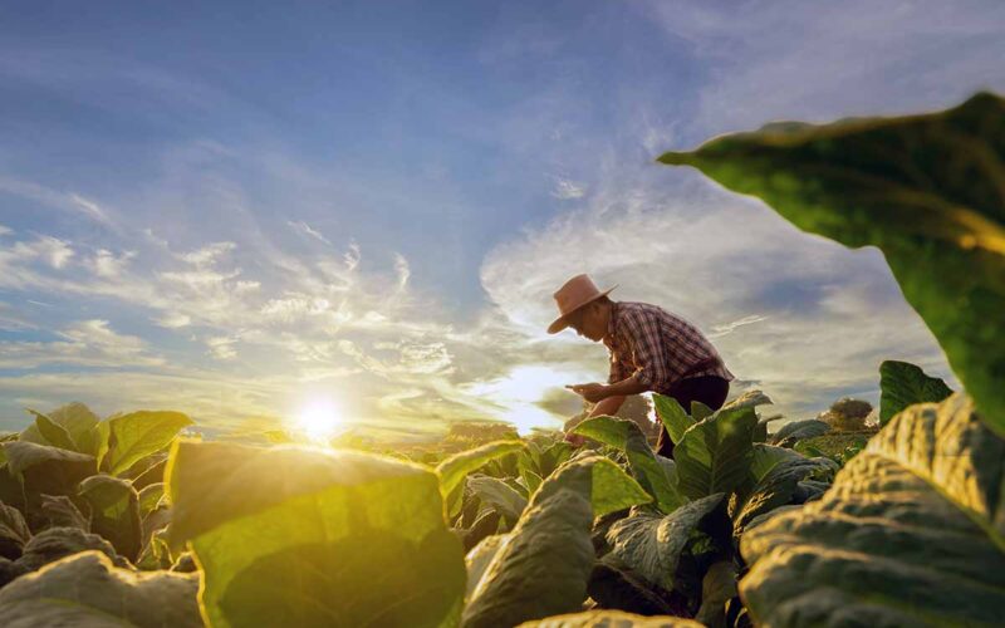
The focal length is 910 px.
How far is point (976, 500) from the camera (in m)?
1.209
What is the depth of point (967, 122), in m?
1.151
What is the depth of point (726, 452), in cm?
181.8
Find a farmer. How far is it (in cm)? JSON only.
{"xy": [642, 352], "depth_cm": 388.4}
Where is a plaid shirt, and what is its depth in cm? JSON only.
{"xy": [657, 347], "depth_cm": 388.6}
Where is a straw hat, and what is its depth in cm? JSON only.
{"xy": [574, 299], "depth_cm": 450.4}
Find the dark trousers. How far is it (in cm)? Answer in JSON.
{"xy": [690, 393], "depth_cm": 372.9}
